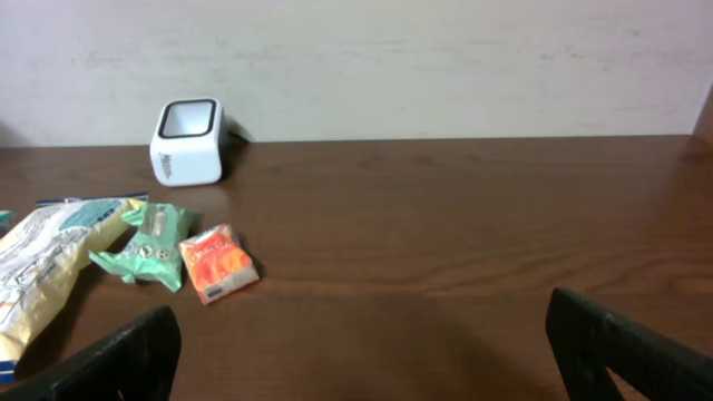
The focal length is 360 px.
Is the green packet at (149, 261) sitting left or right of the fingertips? left
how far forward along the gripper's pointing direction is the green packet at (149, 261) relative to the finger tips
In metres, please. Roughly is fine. 0.20
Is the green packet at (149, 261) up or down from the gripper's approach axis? down
